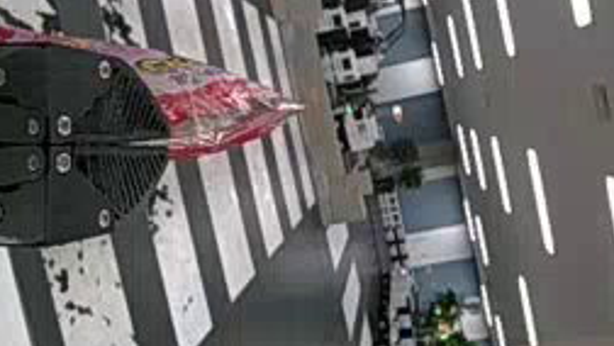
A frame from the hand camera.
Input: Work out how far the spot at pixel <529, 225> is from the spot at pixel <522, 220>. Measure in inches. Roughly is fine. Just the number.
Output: 15
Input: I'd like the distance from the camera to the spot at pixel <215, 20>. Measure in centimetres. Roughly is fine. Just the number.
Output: 404
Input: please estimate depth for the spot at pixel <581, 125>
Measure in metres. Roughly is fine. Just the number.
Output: 4.31
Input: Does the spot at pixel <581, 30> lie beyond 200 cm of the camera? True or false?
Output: True
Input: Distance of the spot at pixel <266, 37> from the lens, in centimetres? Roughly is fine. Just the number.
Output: 562
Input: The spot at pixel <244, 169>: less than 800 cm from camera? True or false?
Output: True
